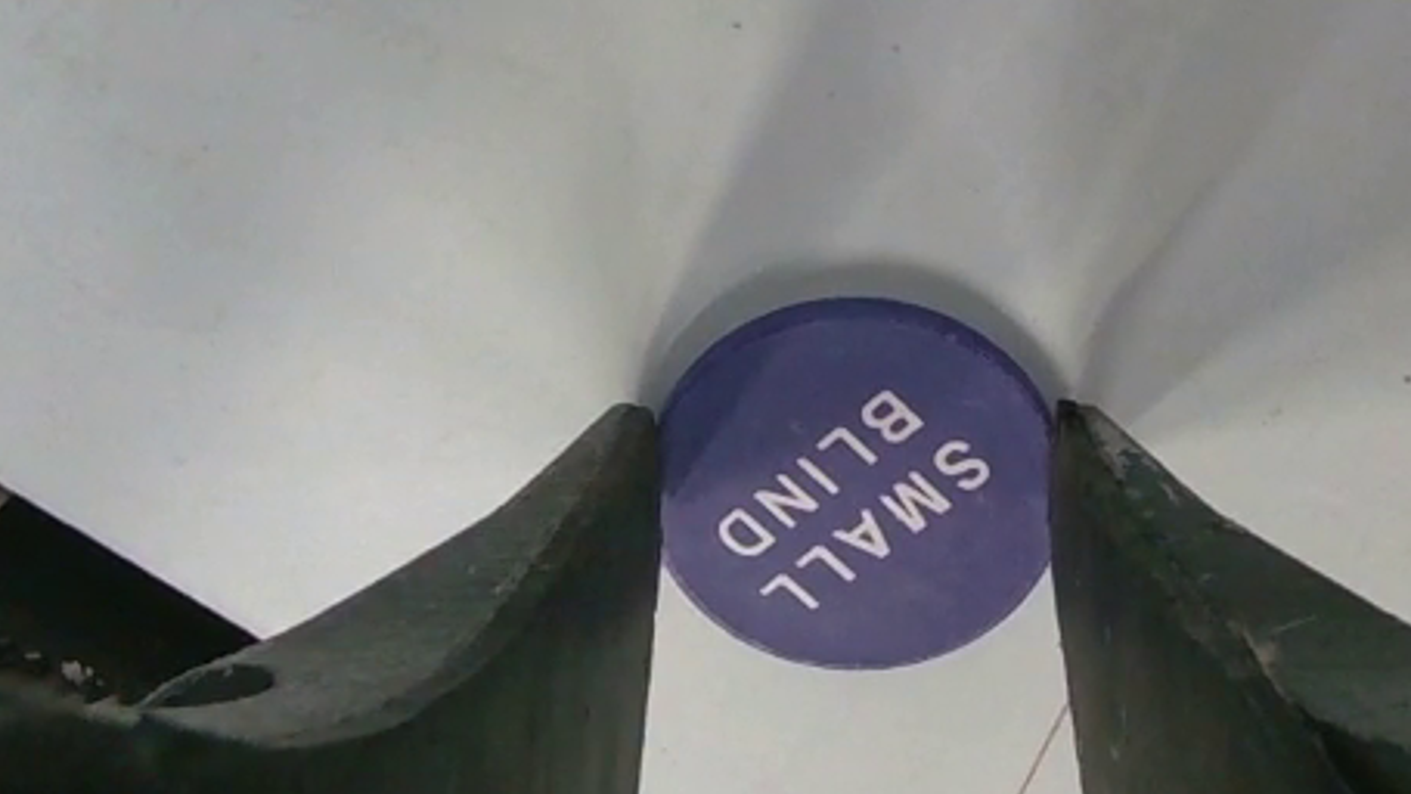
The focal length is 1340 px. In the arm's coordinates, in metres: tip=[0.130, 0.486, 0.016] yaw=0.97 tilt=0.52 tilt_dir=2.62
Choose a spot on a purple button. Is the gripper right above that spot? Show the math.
Purple button: at (857, 541)
Where the gripper would land: (859, 435)
Offset right in the image ≈ 0.000 m
Offset up in the image ≈ -0.012 m
Image right, in the arm's axes = (cos(yaw), sin(yaw)) = (cos(0.97), sin(0.97)) = (0.565, 0.825)
Image up, in the arm's axes = (-sin(yaw), cos(yaw)) = (-0.825, 0.565)
Move = offset right × image right + offset up × image up = 0.000 × (0.565, 0.825) + (-0.012) × (-0.825, 0.565) = (0.010, -0.007) m
Target = tip + move = (0.130, 0.486) + (0.010, -0.007) = (0.140, 0.479) m
Length of the move = √(0.010² + (-0.007)²) = 0.012 m
Lined up (within 0.02 m)? 0.012 < 0.02, so yes
